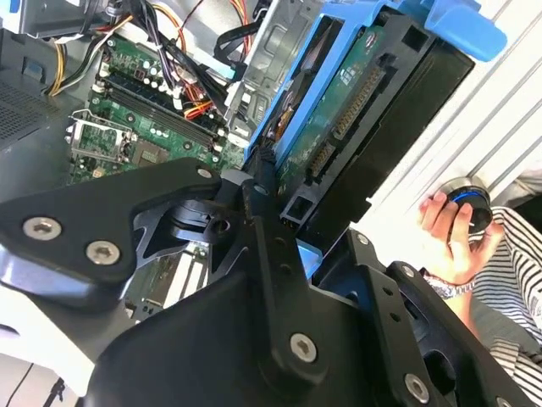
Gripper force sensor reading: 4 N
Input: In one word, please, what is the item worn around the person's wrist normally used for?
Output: Timekeeping
Input: Camera distance of the point at (313, 169), in metres?
Output: 0.116 m.
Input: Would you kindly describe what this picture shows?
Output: A black robotic gripper is positioned over the inside of an open computer with a circuit board, cables and blue plastic parts, while a person's hand holds a round black knob at the right.
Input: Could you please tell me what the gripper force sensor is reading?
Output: The gripper force sensor is reading 4 N.
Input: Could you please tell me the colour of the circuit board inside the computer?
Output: Green
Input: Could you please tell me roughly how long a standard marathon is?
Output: About 42 kilometres
